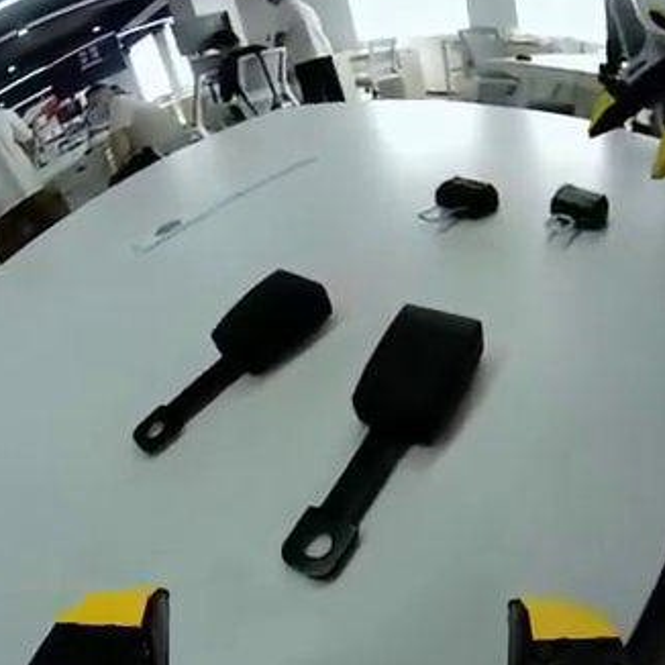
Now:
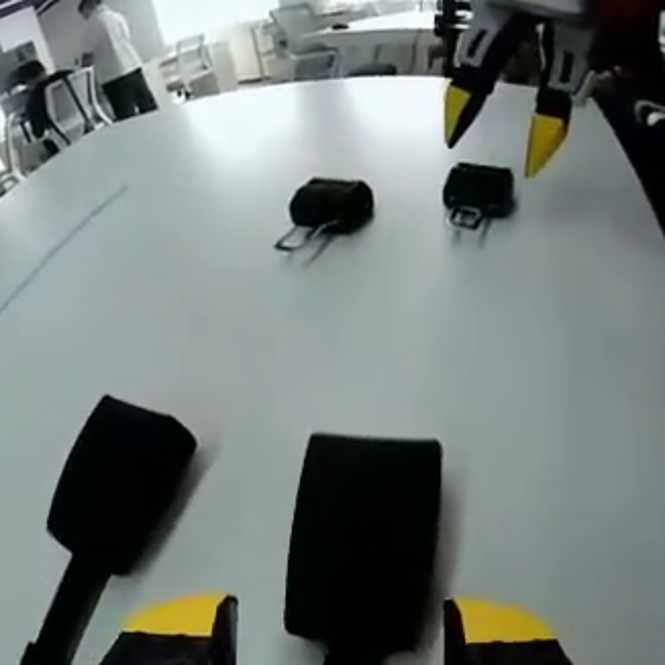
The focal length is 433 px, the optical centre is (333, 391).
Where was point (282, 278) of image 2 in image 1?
[419, 239]
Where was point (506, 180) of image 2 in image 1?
[602, 203]
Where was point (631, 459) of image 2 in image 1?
[630, 396]
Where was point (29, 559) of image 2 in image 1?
[181, 365]
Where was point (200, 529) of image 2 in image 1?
[317, 360]
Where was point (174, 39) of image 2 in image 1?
[366, 37]
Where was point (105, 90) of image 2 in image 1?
[296, 71]
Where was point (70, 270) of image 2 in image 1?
[258, 205]
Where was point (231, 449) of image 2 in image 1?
[353, 323]
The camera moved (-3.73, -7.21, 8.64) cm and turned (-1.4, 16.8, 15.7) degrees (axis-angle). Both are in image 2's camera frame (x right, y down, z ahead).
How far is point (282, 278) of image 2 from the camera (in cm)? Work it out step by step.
Match in image 1: (419, 239)
Lens distortion: too large to triangulate
Depth by eye ≈ 27.2 cm
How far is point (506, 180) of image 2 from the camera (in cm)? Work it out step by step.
Match in image 1: (602, 203)
Lens distortion: too large to triangulate
Depth by eye ≈ 27.5 cm
